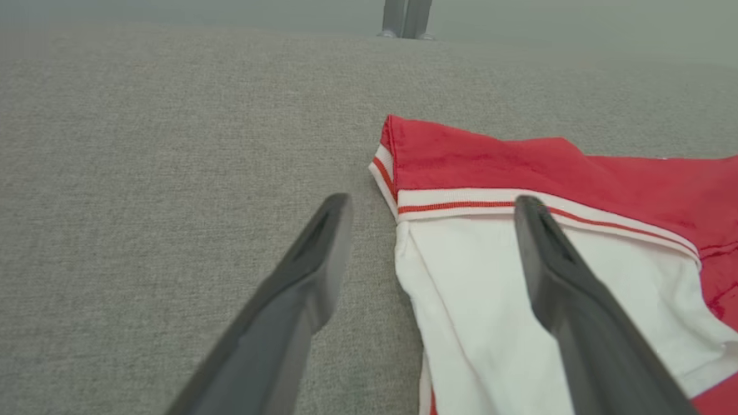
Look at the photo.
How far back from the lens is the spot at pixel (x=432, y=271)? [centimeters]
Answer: Approx. 18.5 centimeters
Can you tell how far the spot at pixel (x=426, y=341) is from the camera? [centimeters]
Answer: Approx. 15.8 centimeters
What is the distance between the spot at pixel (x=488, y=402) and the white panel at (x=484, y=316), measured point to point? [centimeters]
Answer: Approx. 3.5 centimeters
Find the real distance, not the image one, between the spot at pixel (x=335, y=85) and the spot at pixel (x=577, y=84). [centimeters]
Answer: Approx. 22.6 centimeters
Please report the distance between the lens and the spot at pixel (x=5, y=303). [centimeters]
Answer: Approx. 17.9 centimeters
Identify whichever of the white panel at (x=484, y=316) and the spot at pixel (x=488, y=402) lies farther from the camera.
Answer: The white panel at (x=484, y=316)
